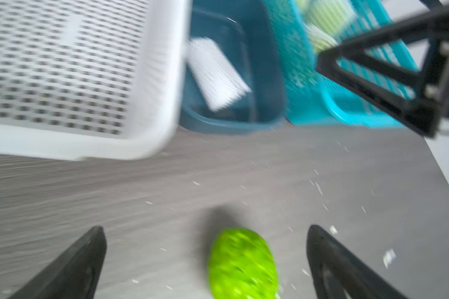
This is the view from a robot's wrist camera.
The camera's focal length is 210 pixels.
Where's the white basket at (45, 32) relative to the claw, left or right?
left
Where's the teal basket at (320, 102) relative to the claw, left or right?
right
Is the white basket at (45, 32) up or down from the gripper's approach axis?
up
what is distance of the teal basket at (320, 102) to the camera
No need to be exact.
264 mm
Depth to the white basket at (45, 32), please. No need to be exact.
264 mm
